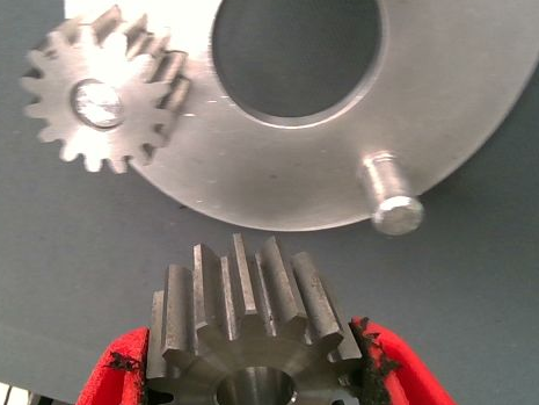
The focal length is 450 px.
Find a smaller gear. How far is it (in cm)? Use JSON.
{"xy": [106, 80], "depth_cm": 11.3}
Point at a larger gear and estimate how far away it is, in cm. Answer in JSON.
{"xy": [252, 353], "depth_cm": 8.1}
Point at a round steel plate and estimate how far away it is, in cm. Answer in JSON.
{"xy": [466, 11], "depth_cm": 12.0}
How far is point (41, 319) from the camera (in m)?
0.23
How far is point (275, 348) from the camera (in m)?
0.08
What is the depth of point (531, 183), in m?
0.16
